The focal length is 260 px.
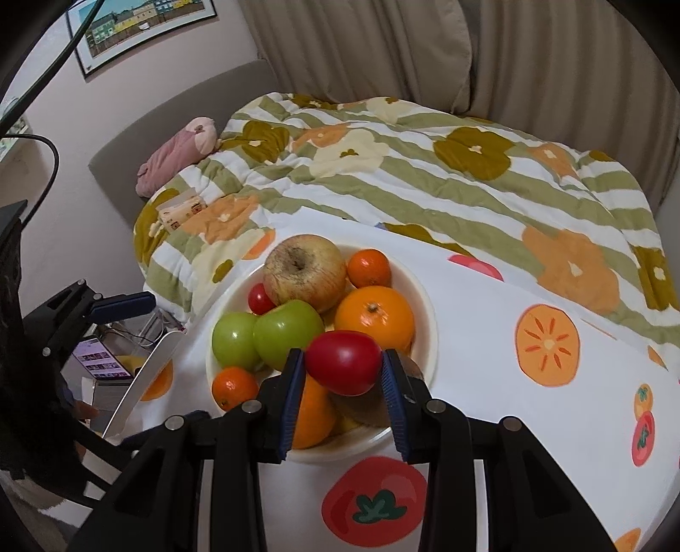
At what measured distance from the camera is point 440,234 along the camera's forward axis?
52.9 cm

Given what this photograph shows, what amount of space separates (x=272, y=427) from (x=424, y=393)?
53 mm

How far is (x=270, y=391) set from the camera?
9.0 cm

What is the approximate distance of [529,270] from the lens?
41.4cm

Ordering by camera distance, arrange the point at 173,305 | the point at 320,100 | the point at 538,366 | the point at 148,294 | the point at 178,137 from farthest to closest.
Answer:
the point at 320,100 → the point at 178,137 → the point at 173,305 → the point at 538,366 → the point at 148,294

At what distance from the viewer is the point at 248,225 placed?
67.7 centimetres

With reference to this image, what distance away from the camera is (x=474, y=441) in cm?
6.3

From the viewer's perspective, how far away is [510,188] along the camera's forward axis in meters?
0.539

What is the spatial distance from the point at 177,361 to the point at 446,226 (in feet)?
1.828

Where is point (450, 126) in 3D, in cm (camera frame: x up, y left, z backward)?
(57.6, -38.7, -72.2)

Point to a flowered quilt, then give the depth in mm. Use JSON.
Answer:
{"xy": [425, 183], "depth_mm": 618}

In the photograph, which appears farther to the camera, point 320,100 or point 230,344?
point 320,100

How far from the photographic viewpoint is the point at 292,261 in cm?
20.8

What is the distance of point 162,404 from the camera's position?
0.728ft

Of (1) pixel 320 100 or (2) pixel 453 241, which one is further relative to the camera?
(1) pixel 320 100

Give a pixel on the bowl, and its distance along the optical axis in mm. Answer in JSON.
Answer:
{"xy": [427, 314], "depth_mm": 194}

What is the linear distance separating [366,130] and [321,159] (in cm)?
20.2

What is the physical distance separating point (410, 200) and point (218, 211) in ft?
1.871

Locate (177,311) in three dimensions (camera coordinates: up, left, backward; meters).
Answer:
(-0.059, 0.469, -0.652)

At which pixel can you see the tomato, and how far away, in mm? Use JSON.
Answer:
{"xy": [343, 368], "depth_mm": 105}
